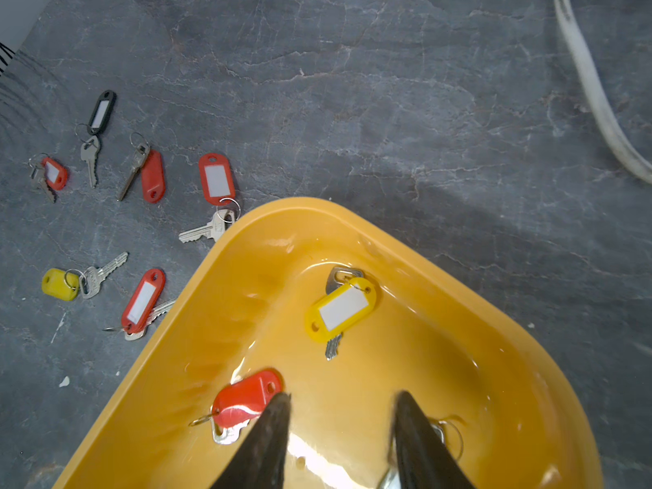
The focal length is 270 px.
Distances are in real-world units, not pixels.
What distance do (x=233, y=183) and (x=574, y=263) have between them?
23.0 cm

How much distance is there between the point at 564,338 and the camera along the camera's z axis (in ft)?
0.44

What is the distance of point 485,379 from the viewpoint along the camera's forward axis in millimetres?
137

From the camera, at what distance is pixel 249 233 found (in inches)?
5.33

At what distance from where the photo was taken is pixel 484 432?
13.2cm

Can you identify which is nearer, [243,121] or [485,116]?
[485,116]

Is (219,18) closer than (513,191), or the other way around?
(513,191)

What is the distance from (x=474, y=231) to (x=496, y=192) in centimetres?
2.6

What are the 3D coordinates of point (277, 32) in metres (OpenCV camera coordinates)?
(-0.042, -0.174, 0.242)

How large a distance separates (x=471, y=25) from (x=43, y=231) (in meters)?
0.41

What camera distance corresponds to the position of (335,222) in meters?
0.12

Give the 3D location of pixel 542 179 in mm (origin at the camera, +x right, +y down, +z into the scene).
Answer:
(126, -35, 152)

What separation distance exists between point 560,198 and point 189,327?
0.21m

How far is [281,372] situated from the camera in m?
0.18

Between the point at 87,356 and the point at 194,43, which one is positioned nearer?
the point at 87,356

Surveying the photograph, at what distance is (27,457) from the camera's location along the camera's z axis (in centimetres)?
23.2

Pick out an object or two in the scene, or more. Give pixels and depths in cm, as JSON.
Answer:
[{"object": "yellow tag", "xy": [340, 311], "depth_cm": 16.5}, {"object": "red tag", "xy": [250, 399], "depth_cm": 17.5}]

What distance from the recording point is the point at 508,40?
17.5 cm
